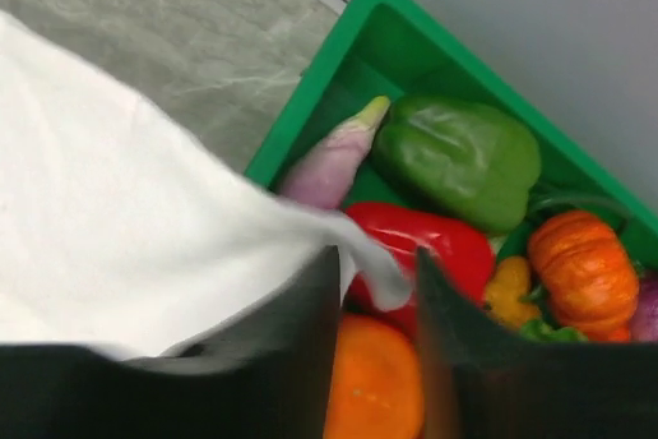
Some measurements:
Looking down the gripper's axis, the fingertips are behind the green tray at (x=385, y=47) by 16.1 cm.
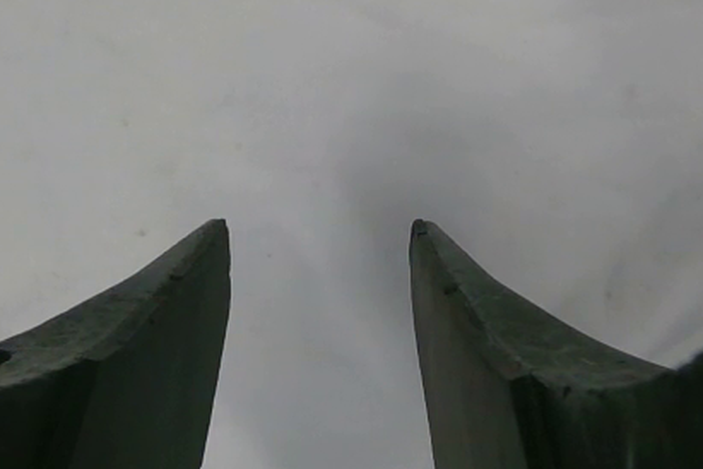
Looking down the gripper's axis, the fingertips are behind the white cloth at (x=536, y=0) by 9.0 cm.
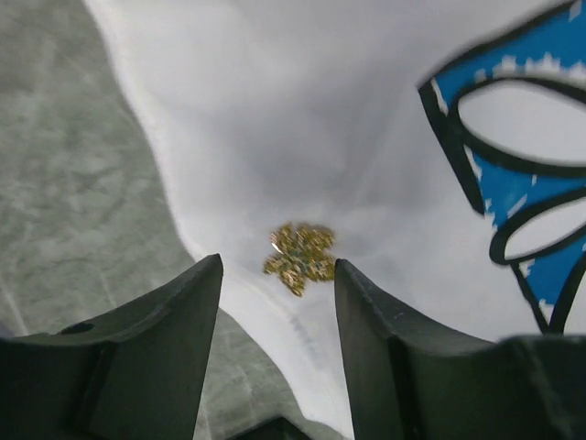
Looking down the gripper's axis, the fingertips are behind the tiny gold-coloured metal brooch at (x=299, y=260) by 2.9 cm.
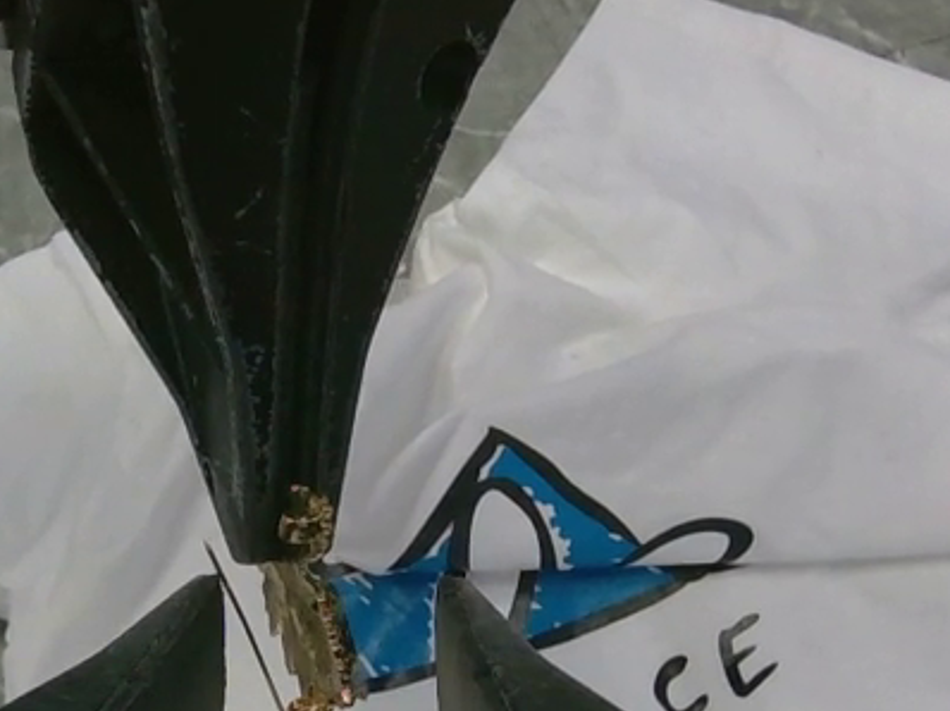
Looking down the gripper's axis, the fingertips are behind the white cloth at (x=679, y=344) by 18.3 cm.
